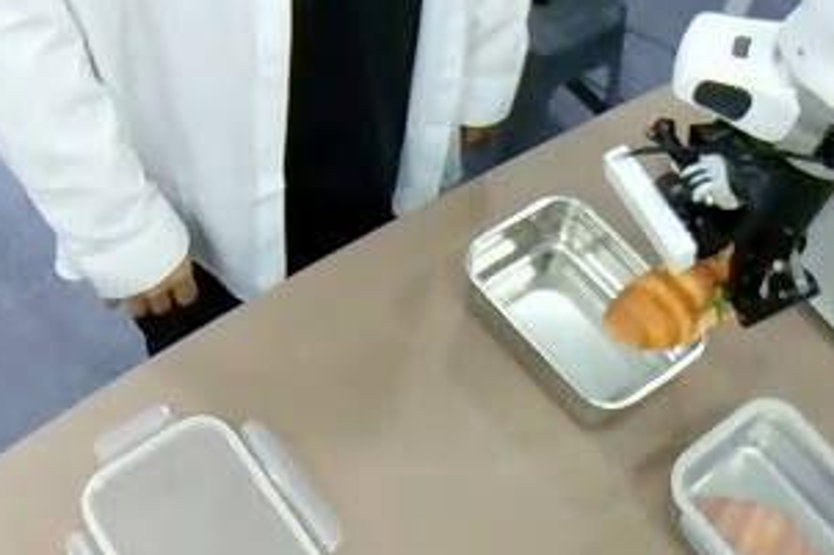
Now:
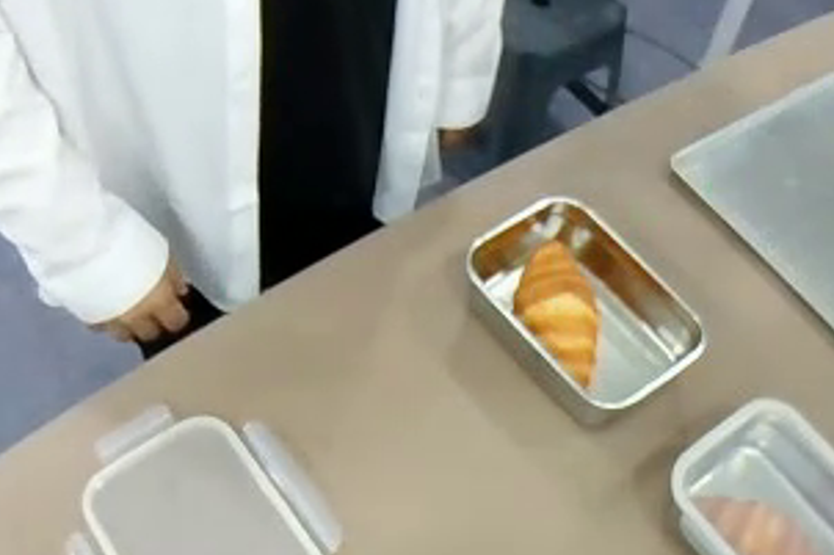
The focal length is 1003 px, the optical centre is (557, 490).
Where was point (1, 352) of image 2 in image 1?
[1, 351]
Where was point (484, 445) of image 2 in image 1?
[484, 445]
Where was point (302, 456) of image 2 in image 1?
[301, 456]
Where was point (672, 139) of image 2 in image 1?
hidden
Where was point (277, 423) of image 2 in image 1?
[277, 423]
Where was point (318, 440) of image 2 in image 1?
[318, 440]
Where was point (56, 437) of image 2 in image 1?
[55, 437]
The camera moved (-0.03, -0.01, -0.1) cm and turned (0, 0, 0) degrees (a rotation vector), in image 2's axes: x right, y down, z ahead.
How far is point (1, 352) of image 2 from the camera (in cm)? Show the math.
Match in image 1: (1, 351)
Lens distortion: too large to triangulate
Estimated depth ≈ 163.9 cm
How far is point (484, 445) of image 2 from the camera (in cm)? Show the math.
Match in image 1: (484, 445)
Lens distortion: small
Without the rotation = (484, 445) rotated by (0, 0, 0) degrees = (484, 445)
Parallax in x = 484 - 484 = 0 px, too small to triangulate
Estimated depth ≈ 77.0 cm
